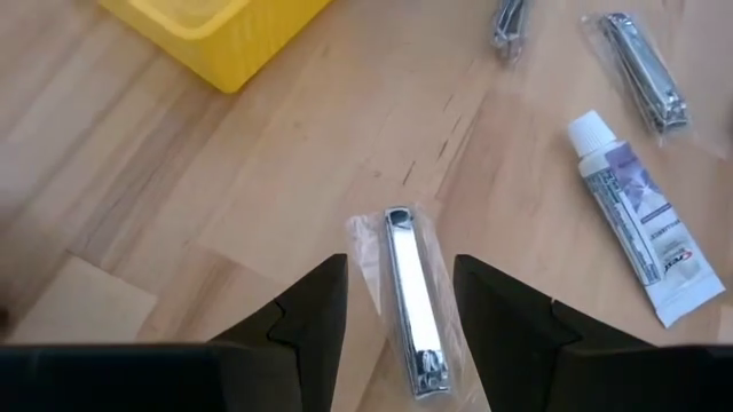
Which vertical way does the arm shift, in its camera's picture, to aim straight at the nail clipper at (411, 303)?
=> down
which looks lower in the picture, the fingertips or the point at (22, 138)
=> the fingertips
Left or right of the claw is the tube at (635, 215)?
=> right
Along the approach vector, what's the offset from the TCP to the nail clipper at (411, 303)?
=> 3.2 cm
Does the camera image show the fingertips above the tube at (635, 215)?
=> no
